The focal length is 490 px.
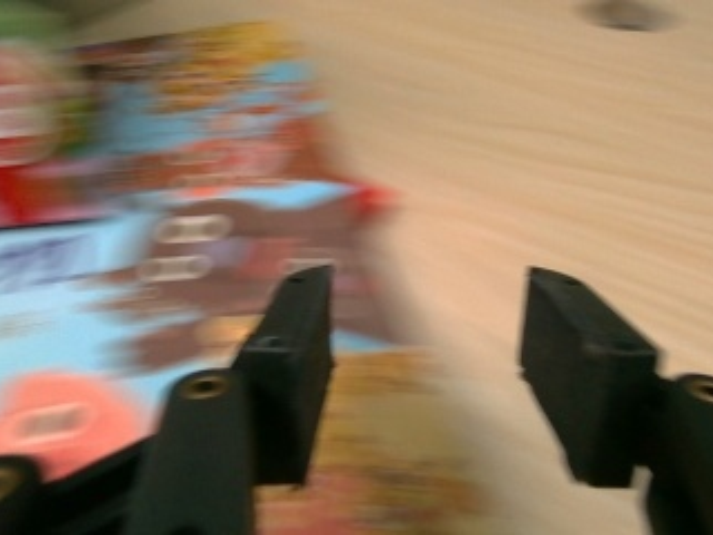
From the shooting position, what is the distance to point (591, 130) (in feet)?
0.747

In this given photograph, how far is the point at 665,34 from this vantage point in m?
0.281

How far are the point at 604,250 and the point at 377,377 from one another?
4.49 inches

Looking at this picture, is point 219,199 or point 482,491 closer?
point 482,491

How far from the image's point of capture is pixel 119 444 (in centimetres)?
11.5

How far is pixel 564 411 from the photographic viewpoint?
0.257 feet

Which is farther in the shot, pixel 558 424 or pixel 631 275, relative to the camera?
pixel 631 275

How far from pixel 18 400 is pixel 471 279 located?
0.460 feet

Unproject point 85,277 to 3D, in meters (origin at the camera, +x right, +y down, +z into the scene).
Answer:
(-0.079, 0.003, 0.146)

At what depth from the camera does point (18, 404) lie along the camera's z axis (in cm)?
12.2

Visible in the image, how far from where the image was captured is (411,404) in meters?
0.119

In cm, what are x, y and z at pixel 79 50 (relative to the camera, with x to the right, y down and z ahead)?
(-12.9, -10.1, 23.1)

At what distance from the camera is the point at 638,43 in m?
0.275

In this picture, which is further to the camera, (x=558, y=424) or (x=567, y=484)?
(x=567, y=484)

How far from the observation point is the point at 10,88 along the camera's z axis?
152mm

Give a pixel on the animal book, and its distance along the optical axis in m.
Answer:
[132, 224], 0.159 m

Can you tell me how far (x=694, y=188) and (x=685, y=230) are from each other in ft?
0.091

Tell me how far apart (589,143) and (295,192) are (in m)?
0.146
